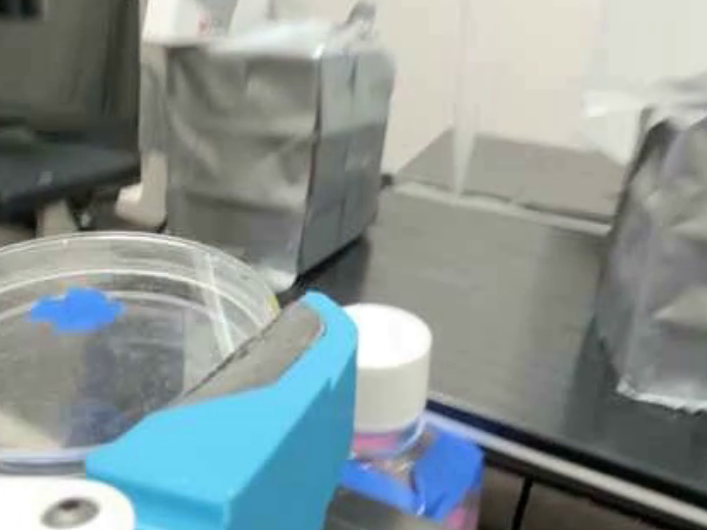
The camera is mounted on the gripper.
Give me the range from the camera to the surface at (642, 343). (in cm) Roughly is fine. Close to 31 centimetres.
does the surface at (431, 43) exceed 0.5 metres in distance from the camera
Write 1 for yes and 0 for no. 1
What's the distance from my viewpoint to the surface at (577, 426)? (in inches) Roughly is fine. Around 12 inches.
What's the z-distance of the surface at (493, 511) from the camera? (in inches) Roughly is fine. It's roughly 11 inches from the lens.
